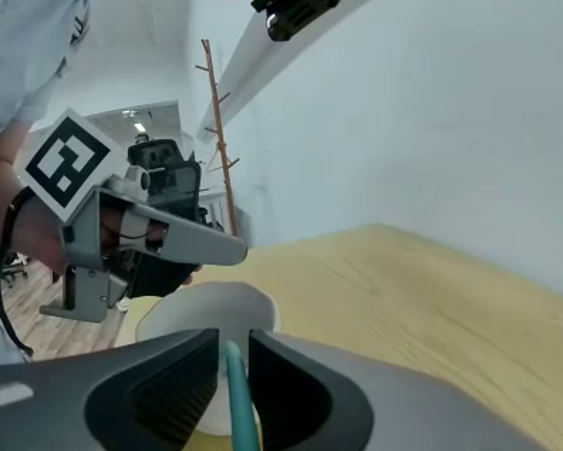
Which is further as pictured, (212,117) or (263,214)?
(212,117)

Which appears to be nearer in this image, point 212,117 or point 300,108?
point 300,108

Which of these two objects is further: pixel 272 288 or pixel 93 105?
pixel 93 105

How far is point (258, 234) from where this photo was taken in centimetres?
153.3

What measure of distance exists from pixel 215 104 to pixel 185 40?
2180 millimetres

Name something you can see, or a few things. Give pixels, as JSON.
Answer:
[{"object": "straw", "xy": [235, 434]}]

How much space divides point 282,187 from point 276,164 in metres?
0.119

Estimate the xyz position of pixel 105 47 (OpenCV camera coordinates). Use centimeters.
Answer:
(-257.0, -286.4, 205.1)

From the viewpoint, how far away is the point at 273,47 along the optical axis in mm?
787

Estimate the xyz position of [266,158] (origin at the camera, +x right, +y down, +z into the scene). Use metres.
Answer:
(-0.074, -0.365, 1.147)

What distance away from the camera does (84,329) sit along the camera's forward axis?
1.008 m

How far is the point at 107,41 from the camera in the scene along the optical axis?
6.447 ft

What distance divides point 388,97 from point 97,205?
584 mm

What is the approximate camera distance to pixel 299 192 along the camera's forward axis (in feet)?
3.040

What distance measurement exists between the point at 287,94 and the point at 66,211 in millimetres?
913

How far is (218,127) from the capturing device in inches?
42.54

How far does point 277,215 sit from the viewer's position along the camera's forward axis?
117.4cm

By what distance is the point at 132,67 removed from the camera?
7.661ft
